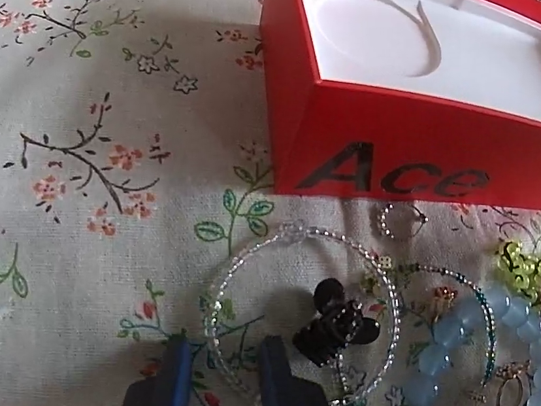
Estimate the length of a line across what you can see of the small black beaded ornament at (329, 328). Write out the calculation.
Physical span ≈ 2.3 cm
Edge pixels: (303, 355), (357, 301)
Apparent span = √((357 − 303)² + (355 − 301)²) = 76 px
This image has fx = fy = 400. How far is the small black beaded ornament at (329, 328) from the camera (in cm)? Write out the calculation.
Depth = focal length × physical span ÷ apparent span = 400 × 2.3 ÷ 76 = 12.1 cm
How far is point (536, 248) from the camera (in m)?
0.135
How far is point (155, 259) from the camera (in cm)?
12.6
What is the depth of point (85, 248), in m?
0.124
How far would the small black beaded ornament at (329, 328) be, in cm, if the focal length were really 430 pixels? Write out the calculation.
Depth = focal length × physical span ÷ apparent span = 430 × 2.3 ÷ 76 = 13.0 cm
